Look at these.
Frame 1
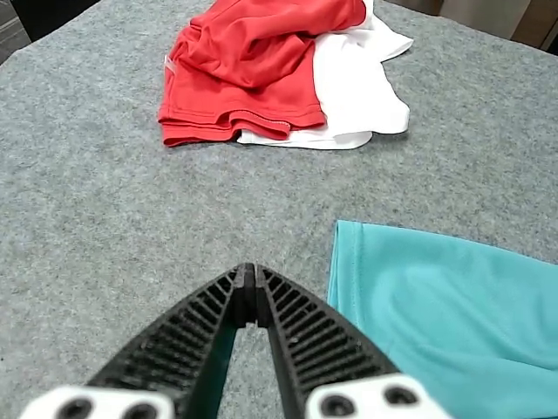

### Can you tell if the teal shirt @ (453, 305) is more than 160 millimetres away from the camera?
Yes

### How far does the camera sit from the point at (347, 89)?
About 410 millimetres

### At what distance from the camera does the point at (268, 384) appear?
About 261 millimetres

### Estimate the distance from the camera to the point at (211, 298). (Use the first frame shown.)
About 113 millimetres

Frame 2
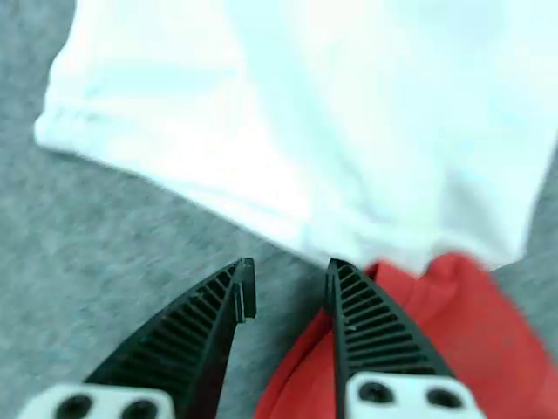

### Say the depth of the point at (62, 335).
About 139 millimetres

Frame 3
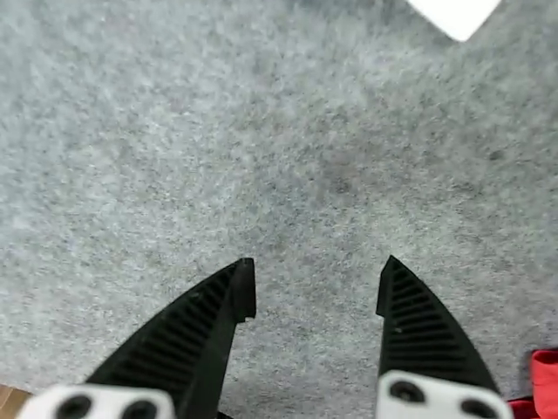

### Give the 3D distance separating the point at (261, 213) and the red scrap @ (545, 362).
About 184 millimetres

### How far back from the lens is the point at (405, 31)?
About 120 millimetres

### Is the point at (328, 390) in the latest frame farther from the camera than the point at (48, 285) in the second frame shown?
Yes

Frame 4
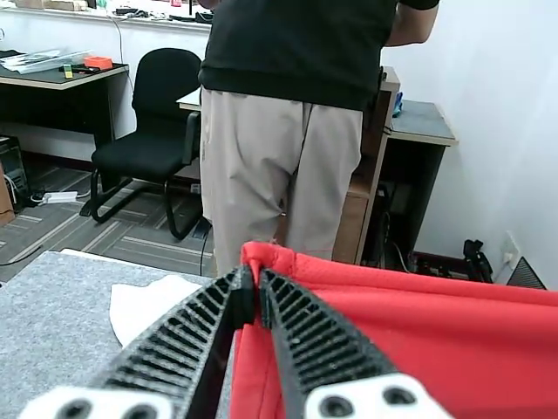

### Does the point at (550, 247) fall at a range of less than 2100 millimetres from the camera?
Yes

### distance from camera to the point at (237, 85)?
About 716 millimetres

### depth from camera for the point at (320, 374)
About 84 millimetres

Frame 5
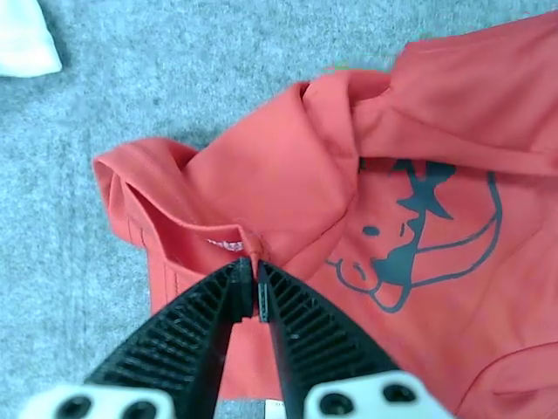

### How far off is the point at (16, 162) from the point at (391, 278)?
About 226 millimetres

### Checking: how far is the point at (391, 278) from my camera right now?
About 227 millimetres

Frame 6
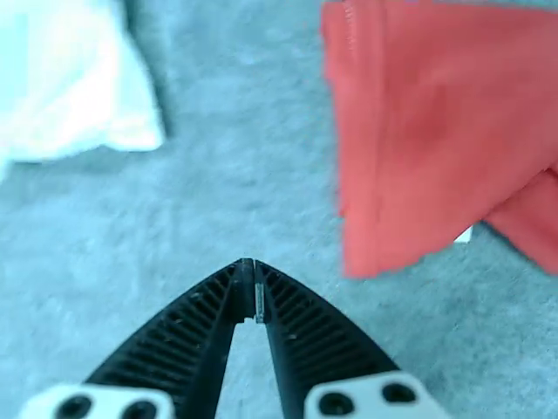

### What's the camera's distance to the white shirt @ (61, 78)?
About 186 millimetres

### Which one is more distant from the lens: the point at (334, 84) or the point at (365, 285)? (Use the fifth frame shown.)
The point at (365, 285)

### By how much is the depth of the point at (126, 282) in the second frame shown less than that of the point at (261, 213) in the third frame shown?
24 millimetres

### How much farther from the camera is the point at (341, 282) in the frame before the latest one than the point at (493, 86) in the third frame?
97 millimetres

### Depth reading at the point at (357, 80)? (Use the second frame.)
About 133 millimetres

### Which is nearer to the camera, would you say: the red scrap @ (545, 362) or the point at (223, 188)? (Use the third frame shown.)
The point at (223, 188)

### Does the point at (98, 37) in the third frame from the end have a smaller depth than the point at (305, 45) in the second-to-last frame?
No

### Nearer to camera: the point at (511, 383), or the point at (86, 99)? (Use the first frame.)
The point at (511, 383)

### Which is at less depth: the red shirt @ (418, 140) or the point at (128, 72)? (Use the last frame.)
The point at (128, 72)

